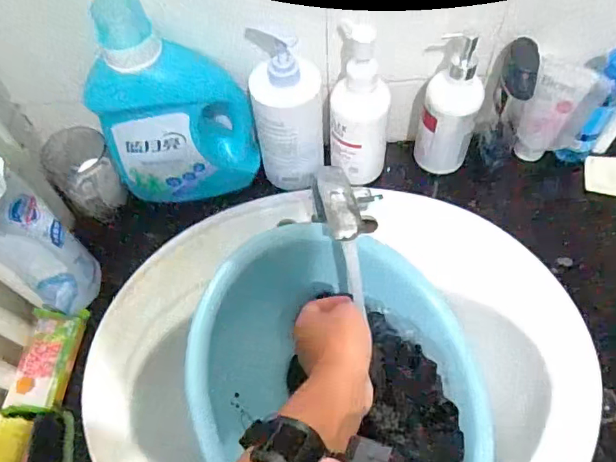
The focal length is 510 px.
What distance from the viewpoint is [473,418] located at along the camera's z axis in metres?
0.547

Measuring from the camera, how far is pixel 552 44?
0.593m

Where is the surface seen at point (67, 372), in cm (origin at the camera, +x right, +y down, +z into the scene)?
(-26.2, 15.4, 55.8)

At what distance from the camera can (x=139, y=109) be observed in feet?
1.897

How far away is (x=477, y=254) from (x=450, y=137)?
14.8 cm

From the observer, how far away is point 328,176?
521 millimetres

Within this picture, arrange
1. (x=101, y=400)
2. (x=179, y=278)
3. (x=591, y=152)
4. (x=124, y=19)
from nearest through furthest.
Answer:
(x=124, y=19)
(x=101, y=400)
(x=179, y=278)
(x=591, y=152)

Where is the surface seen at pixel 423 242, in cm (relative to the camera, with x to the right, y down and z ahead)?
(14.6, 1.4, 65.0)

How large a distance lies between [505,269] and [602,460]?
0.716ft

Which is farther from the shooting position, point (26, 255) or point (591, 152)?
point (591, 152)

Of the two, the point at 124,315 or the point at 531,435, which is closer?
the point at 531,435

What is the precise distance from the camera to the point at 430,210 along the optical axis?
65.6cm

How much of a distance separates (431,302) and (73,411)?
1.342 feet

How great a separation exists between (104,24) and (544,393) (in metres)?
0.578

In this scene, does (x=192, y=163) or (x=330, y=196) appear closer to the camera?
(x=330, y=196)

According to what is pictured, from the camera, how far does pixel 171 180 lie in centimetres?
64.3

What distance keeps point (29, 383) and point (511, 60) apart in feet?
2.104

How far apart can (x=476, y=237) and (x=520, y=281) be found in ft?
0.241

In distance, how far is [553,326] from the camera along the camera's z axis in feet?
1.887

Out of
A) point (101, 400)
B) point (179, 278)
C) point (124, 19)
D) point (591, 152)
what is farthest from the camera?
point (591, 152)

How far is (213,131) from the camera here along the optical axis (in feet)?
2.067

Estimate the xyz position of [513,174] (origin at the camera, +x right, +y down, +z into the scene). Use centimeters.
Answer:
(28.1, -7.8, 70.2)

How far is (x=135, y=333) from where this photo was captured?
0.578 metres
